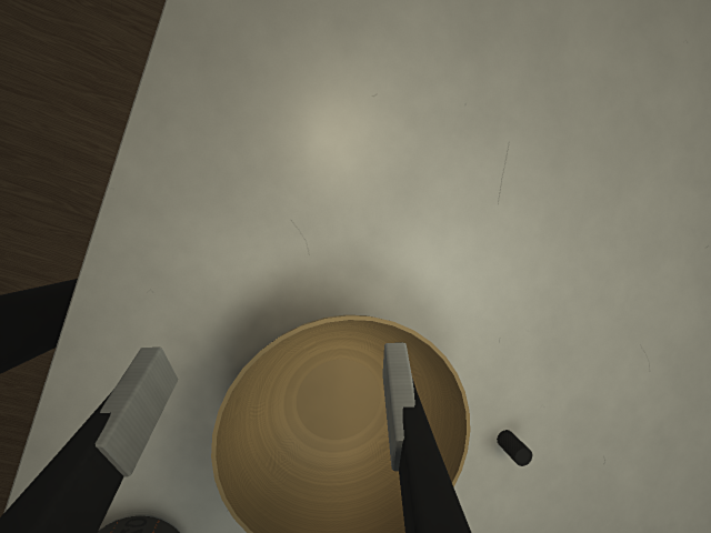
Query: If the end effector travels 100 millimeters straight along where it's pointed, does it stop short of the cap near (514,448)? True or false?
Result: false
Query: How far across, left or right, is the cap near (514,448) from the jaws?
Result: right: 182 millimeters
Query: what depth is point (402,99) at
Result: 290 millimeters
